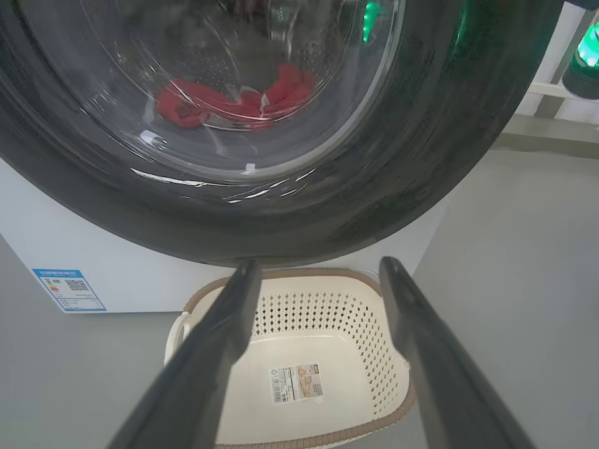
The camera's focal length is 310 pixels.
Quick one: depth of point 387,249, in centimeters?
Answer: 45.5 cm
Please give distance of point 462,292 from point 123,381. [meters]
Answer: 0.637 m
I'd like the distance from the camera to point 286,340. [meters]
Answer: 0.517 m
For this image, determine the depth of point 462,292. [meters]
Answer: 0.622 m
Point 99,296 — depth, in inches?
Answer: 19.7 in
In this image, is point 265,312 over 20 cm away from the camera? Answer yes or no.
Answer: yes
